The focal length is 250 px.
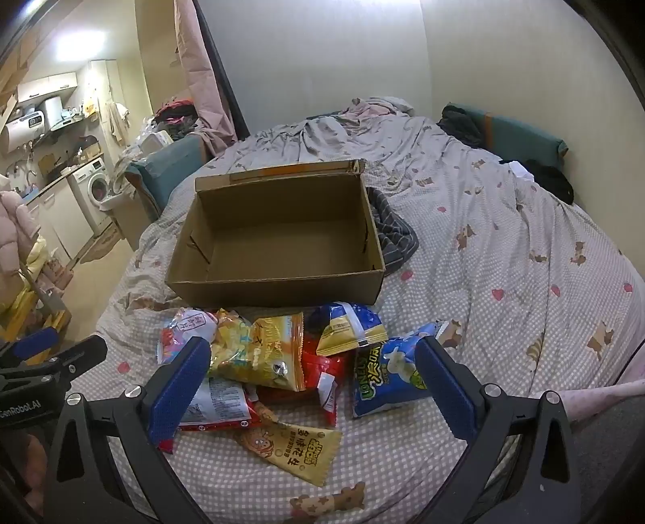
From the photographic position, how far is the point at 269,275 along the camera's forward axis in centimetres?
39.9

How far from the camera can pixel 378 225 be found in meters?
0.422

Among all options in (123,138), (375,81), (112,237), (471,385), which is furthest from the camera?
(123,138)

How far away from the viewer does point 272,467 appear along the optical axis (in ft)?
0.593

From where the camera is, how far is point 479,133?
939mm

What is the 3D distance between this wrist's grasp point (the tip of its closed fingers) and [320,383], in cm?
11.3

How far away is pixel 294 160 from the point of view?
3.127 ft

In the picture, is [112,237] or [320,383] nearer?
[320,383]

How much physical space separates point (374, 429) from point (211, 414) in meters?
0.160

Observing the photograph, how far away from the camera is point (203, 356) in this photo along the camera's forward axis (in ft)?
0.334

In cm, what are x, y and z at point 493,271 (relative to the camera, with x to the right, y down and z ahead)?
(29.2, 0.5, 32.3)

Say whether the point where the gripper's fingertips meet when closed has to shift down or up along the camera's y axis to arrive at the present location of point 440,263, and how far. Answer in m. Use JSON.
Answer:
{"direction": "up", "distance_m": 0.045}

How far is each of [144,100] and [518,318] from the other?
4057 mm

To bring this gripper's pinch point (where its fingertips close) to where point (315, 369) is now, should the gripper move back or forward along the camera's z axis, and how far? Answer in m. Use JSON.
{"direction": "forward", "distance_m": 0.097}

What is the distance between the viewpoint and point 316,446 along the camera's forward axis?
183mm

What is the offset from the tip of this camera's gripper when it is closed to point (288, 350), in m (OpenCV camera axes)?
(-0.025, 0.045, 0.109)

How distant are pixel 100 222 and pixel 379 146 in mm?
3068

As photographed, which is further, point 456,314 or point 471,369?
point 456,314

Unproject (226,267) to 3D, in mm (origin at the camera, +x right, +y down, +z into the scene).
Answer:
(-150, -2, 420)

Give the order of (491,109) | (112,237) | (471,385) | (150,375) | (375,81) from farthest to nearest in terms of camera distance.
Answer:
(112,237) → (375,81) → (491,109) → (150,375) → (471,385)

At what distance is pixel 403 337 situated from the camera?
236 mm

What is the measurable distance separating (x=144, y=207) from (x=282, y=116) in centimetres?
128.1

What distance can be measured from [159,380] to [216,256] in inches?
15.34

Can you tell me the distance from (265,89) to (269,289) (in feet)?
5.460

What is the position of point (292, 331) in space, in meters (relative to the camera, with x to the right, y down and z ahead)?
(-0.021, 0.068, 0.258)

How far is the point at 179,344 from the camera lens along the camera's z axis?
233 mm

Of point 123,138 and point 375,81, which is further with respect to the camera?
point 123,138
